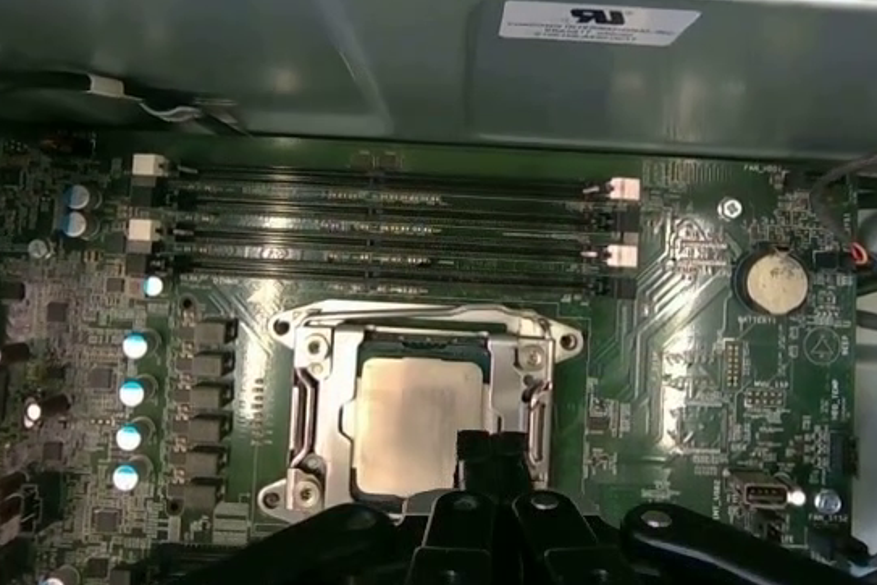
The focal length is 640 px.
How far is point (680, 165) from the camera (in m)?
0.214
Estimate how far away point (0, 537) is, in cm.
20.2
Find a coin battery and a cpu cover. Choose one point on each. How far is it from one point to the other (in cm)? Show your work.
Coin battery: pixel (774, 281), depth ~ 20.6 cm
Cpu cover: pixel (310, 398), depth ~ 20.4 cm
Gap across the image ~ 15.4 cm
Depth gap = 20.6 - 20.4 = 0.2 cm
Straight-line distance = sqrt(gap across the image**2 + depth gap**2) = sqrt(15.4**2 + 0.2**2) = 15.4 cm
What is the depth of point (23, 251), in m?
0.211
